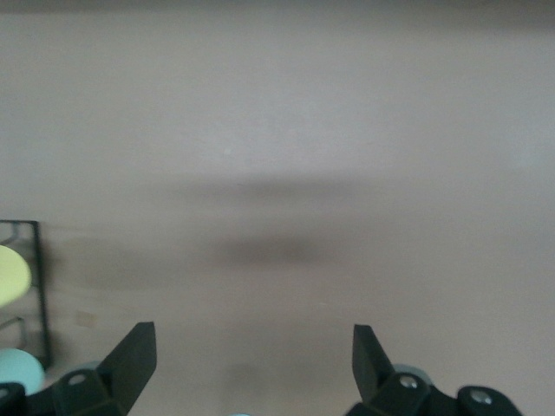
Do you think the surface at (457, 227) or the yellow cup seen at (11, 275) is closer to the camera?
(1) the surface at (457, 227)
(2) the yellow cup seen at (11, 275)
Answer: (2)
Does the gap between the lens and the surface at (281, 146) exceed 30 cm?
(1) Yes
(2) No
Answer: (1)
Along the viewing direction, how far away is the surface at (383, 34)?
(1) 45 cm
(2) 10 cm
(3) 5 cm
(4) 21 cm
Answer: (1)
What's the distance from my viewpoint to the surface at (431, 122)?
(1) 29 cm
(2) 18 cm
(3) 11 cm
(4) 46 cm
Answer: (4)
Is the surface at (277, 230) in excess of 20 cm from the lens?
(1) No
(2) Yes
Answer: (2)
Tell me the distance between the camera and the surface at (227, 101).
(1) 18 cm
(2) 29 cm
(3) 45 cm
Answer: (3)
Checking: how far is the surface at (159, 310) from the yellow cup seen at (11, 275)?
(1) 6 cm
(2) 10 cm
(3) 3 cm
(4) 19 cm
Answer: (4)
